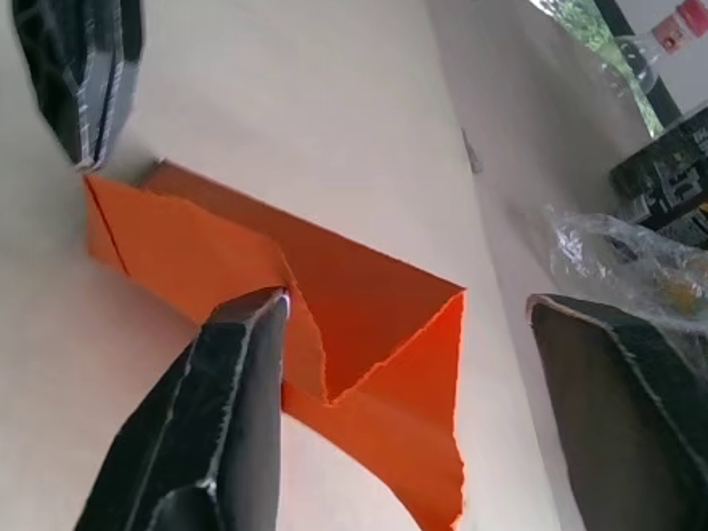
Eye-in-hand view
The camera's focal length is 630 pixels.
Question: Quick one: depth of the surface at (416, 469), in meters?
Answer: 0.139 meters

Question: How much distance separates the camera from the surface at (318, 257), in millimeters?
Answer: 140 millimeters

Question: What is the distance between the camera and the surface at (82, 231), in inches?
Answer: 7.4 inches

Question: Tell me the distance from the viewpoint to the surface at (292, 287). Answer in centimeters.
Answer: 11.4 centimeters

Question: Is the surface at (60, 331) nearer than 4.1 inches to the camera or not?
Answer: no

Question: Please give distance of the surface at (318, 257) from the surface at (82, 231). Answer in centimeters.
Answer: 8.8 centimeters

